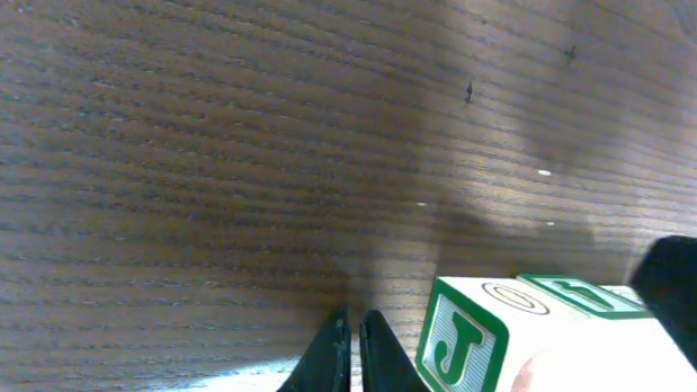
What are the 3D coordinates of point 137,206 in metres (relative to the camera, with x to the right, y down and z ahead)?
(-0.042, 0.002, 0.074)

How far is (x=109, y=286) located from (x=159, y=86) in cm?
4.2

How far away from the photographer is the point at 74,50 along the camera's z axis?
0.066 meters

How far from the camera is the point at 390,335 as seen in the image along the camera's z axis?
0.252 ft

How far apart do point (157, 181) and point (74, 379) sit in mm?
45

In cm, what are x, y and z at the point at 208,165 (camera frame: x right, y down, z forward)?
(-2.9, -0.7, 7.7)

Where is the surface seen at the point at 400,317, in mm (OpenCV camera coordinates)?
(15, 35, 104)

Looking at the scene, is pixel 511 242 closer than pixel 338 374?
No

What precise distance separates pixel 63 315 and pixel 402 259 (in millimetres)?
77

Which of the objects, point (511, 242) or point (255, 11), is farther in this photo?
point (511, 242)

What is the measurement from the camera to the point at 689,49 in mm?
127

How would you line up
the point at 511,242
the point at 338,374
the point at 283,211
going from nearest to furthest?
1. the point at 338,374
2. the point at 283,211
3. the point at 511,242

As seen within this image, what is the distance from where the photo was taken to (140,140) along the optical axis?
0.072 meters

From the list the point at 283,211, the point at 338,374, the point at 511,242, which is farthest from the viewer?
the point at 511,242

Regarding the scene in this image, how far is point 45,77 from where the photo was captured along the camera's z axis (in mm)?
65

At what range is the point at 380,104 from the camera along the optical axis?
0.291 feet

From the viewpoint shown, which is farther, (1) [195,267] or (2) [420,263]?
(2) [420,263]

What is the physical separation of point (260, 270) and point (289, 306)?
1.3 centimetres

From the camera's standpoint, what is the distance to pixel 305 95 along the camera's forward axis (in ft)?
0.269

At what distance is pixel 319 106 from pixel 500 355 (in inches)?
2.69

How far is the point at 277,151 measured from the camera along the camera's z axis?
82mm

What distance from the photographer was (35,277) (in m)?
0.070

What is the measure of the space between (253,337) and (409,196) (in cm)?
5.3
